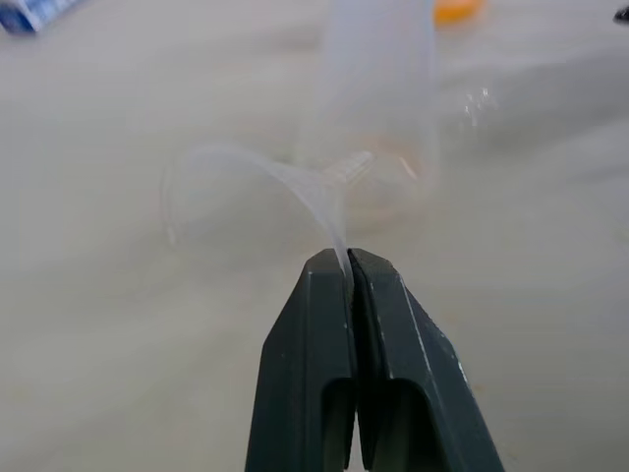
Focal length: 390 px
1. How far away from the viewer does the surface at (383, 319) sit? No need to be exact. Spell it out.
seven centimetres
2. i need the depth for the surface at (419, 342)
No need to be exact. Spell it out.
six centimetres
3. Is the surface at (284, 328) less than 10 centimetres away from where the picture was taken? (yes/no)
yes
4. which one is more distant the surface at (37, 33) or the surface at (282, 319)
the surface at (37, 33)
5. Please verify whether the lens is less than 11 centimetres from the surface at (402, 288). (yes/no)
yes
